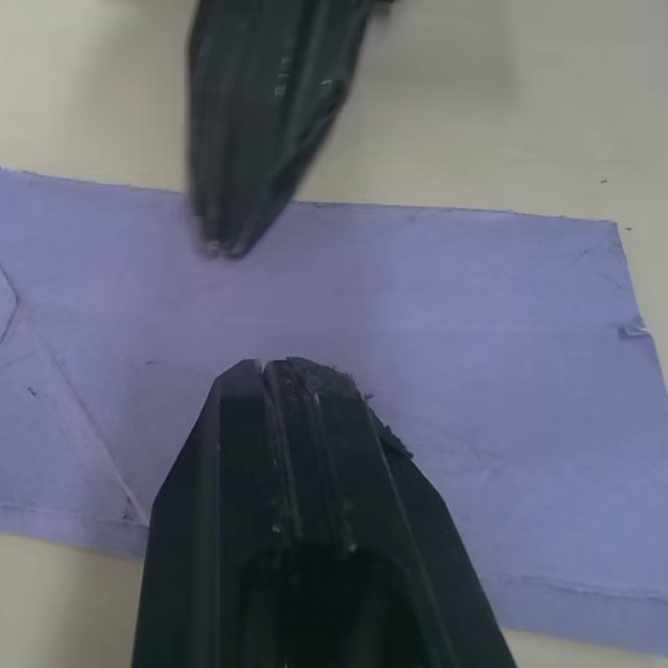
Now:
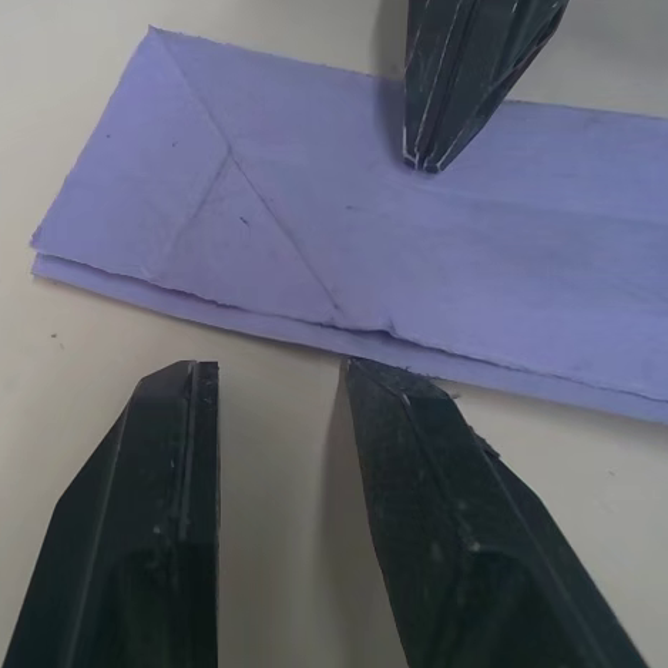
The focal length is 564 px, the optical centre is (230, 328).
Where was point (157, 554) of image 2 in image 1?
on the gripper
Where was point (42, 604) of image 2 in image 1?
on the gripper
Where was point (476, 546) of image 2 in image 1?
on the gripper
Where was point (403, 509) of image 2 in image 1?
on the gripper
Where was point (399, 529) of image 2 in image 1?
on the gripper
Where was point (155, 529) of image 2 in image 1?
on the gripper
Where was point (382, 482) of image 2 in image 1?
on the gripper
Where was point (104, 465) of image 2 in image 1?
on the gripper
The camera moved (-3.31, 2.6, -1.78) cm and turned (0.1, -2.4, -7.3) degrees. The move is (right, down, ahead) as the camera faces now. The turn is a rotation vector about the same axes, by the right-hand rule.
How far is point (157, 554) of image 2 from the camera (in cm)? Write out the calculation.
Match in image 1: it moves with the camera, so can't triangulate
Estimated depth ≈ 5.6 cm
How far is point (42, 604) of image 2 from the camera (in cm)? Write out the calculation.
Match in image 1: it moves with the camera, so can't triangulate
Estimated depth ≈ 5.5 cm
